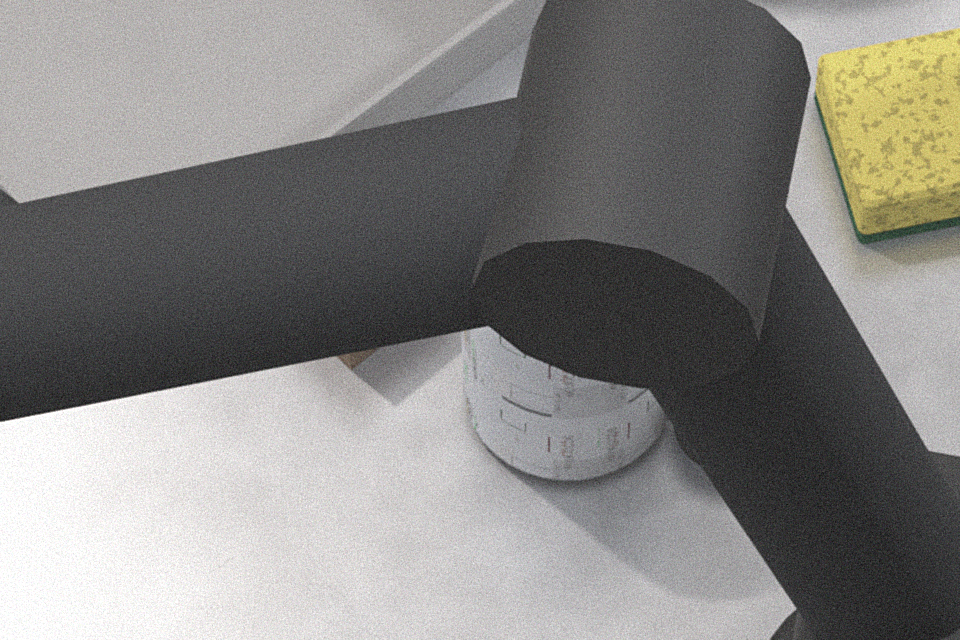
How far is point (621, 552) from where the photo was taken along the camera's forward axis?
4.831 feet

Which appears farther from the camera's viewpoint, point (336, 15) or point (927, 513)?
point (336, 15)

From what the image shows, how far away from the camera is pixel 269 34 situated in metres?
1.573

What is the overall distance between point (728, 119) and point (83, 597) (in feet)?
1.398

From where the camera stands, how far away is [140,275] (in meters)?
1.161

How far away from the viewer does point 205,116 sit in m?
1.556

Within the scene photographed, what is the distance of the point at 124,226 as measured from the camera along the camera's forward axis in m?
1.166

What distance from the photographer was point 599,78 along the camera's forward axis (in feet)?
3.687

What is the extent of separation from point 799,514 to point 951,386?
277 millimetres

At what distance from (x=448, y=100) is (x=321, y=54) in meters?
0.050

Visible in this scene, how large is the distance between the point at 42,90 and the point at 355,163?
435mm

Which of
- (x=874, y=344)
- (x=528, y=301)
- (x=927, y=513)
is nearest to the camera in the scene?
(x=528, y=301)

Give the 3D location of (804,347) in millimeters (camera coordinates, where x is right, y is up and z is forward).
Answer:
(90, -8, 1184)

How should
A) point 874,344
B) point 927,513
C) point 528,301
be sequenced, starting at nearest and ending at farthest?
point 528,301 < point 927,513 < point 874,344

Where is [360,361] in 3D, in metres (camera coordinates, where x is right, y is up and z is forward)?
(-0.042, -0.015, 1.508)

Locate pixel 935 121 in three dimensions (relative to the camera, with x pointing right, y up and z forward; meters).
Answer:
(0.162, 0.071, 1.522)

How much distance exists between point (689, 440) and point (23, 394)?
0.191 m

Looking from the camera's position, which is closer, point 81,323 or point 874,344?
point 81,323

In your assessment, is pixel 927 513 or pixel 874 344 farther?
pixel 874 344

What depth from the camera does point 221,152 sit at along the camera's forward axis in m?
1.549

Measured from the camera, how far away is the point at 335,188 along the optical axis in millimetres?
1148

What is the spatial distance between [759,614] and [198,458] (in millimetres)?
203

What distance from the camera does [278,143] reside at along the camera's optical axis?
1.551m
